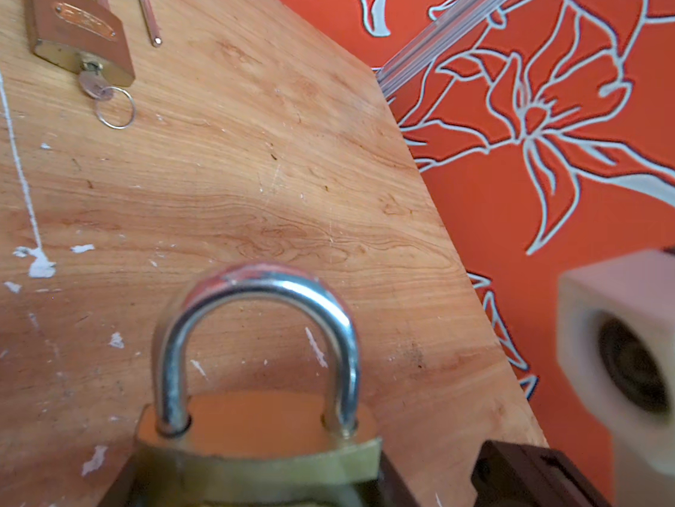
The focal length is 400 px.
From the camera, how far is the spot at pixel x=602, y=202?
Approx. 60.6 cm

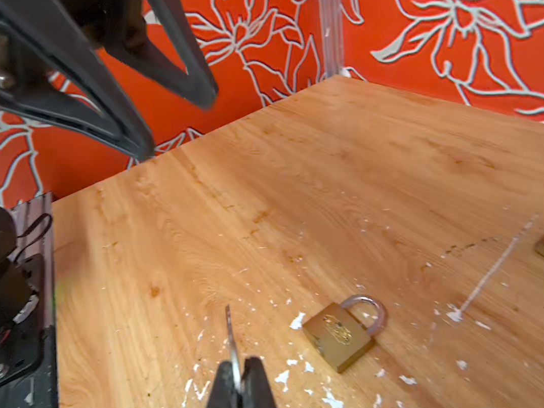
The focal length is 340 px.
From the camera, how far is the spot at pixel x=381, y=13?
Approx. 72.8 cm

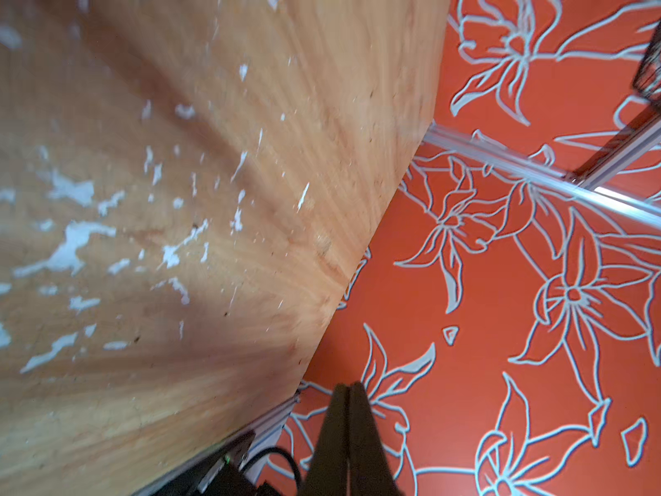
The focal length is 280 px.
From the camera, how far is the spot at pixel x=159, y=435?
Approx. 25.9 cm

